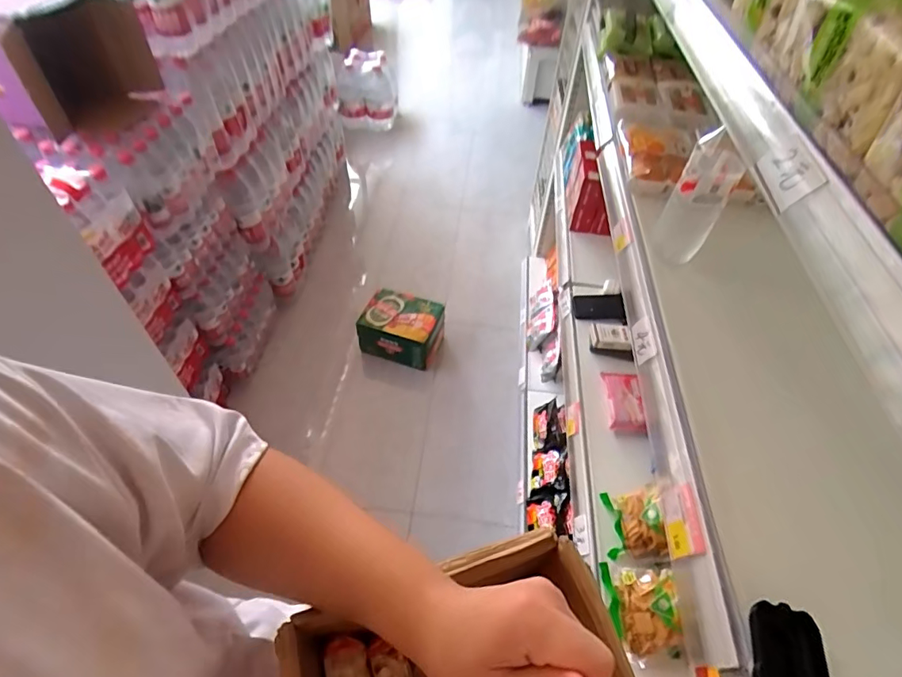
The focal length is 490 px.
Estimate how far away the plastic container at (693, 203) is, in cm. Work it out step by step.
Opposite edges: (730, 138), (661, 260)
Real size ≈ 19.3 cm
Size in pixels = √((730 - 661)² + (260 - 138)²) = 140 px
Distance = focal length · real size / size in pixels = 490 · 19.3 / 140 = 67.5 cm
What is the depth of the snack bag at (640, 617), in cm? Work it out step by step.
Opposite edges: (626, 567), (642, 661)
Real size ≈ 14.9 cm
Size in pixels = √((642 - 626)² + (661 - 567)²) = 95 px
Distance = focal length · real size / size in pixels = 490 · 14.9 / 95 = 76.9 cm
